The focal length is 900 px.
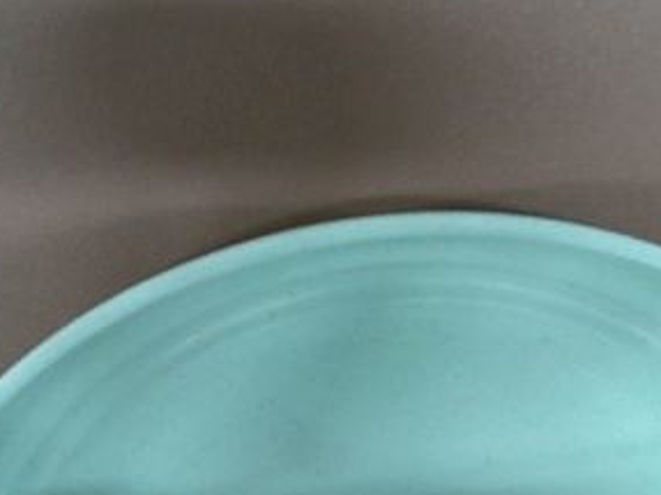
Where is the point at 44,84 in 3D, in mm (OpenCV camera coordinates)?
(-45, -26, 144)

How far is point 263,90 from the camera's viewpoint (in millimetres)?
146

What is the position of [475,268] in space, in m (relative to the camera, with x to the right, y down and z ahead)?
(0.023, 0.003, 0.140)

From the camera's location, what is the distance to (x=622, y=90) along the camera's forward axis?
0.492ft

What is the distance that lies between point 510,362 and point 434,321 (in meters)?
0.017

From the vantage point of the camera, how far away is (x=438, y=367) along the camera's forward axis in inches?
6.01

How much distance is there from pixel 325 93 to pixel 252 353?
44 mm

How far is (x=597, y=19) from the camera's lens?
14.6cm

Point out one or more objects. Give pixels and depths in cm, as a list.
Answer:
- green plate (58, 427): 14.3 cm

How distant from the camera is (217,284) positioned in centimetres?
13.3

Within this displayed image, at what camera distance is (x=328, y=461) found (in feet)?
0.520

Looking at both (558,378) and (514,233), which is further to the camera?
(558,378)

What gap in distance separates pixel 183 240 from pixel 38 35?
40mm

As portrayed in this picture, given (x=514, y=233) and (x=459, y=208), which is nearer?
(x=514, y=233)

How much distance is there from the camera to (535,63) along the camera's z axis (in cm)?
14.8

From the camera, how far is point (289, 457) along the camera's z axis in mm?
157
